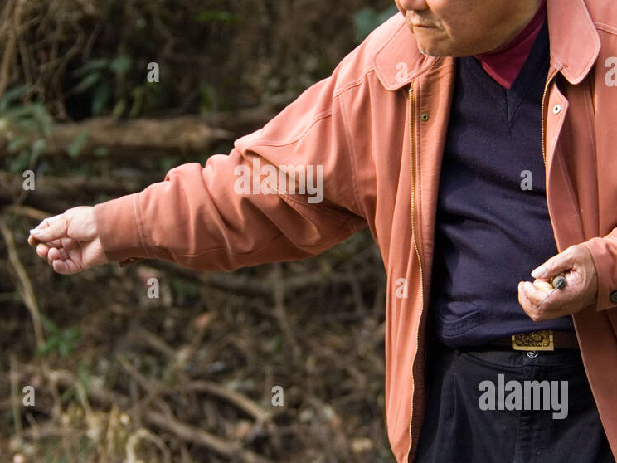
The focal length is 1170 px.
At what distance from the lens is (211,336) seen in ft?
25.2

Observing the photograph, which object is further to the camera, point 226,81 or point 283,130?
point 226,81

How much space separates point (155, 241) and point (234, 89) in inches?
206

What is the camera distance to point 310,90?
307 centimetres

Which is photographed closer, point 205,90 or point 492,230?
point 492,230

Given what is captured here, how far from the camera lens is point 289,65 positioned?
8020mm

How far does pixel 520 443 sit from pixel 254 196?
907mm

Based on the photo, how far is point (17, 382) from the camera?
7224 millimetres

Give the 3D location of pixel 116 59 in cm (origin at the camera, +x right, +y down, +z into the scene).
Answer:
(-124, -111, 754)

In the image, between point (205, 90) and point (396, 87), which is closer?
point (396, 87)

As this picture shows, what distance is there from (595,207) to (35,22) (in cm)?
519

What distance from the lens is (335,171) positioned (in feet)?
9.68

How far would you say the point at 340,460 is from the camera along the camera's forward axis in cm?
686

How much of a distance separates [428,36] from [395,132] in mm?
296

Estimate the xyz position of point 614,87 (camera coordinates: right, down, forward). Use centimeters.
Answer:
(67, -32, 260)

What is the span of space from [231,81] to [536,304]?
231 inches

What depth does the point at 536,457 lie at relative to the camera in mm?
2736

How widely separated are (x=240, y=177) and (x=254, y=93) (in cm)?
517

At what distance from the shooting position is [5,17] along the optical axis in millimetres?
6645

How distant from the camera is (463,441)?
9.40 ft

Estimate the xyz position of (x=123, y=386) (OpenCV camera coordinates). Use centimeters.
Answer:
(-117, 97, 736)
